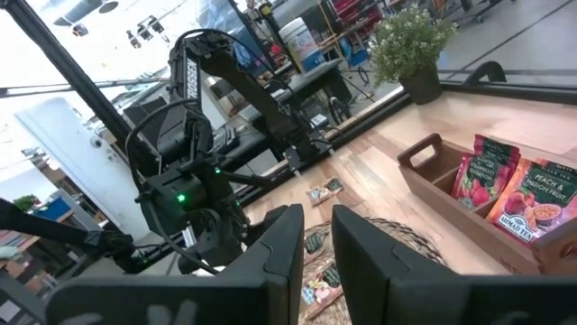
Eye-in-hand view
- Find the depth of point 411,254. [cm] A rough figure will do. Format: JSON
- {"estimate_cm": 7}
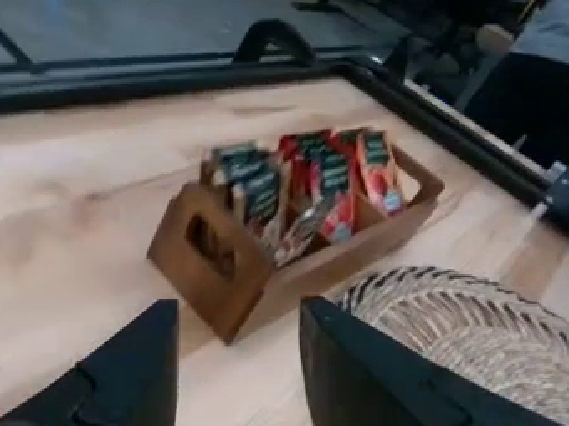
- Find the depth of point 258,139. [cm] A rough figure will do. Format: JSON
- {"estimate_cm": 52}
